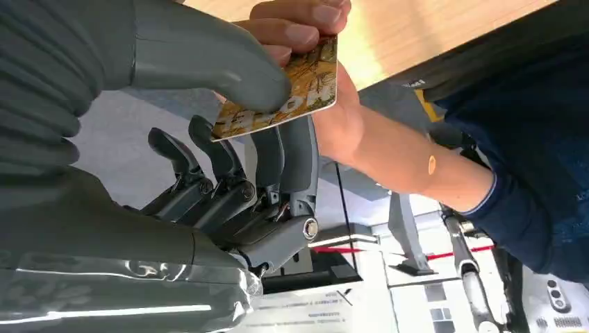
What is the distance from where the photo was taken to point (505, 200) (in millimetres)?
397

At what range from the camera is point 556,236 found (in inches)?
15.96

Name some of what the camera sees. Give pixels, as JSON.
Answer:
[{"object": "card", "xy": [311, 79]}]

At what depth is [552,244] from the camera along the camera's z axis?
40.9 centimetres

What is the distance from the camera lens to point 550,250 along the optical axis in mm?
412

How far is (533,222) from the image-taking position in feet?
1.34
